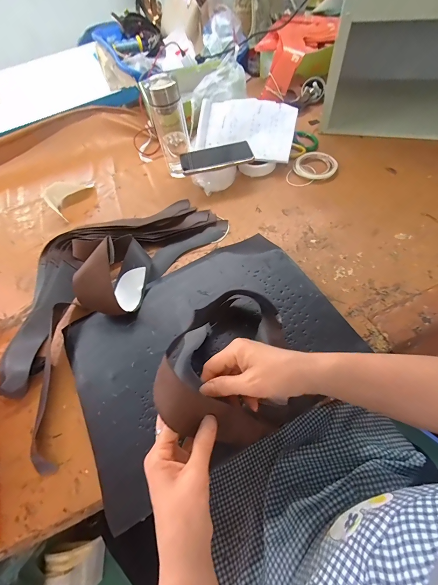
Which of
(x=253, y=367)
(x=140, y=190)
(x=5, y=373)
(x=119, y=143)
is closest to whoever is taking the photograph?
(x=253, y=367)

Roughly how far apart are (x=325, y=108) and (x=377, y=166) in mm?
197

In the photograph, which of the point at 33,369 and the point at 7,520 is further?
the point at 33,369

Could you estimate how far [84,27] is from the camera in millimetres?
1533

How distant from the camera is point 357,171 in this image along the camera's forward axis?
2.042 ft

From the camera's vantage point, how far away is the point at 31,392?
0.424 meters

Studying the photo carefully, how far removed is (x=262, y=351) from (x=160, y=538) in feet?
0.626

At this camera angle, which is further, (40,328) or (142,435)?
(40,328)

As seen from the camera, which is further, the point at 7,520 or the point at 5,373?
the point at 5,373

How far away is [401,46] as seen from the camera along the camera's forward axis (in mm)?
685

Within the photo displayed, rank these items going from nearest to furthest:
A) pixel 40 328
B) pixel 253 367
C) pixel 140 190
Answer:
pixel 253 367 → pixel 40 328 → pixel 140 190

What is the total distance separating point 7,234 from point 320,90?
90.5 centimetres

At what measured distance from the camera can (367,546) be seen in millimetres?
213

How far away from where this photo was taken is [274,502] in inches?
16.51

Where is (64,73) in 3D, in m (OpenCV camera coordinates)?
(-0.532, -0.753, 0.928)

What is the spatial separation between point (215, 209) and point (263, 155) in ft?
0.606

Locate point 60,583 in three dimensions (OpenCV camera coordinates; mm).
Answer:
(-411, 754, 700)

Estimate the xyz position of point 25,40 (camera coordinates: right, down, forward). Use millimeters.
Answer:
(-1104, -1439, 1538)

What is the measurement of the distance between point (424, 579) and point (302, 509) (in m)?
0.242

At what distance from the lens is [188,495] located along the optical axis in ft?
0.807

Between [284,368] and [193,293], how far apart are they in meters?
0.243

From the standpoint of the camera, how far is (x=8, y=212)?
68.7cm

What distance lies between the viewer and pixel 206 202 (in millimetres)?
611
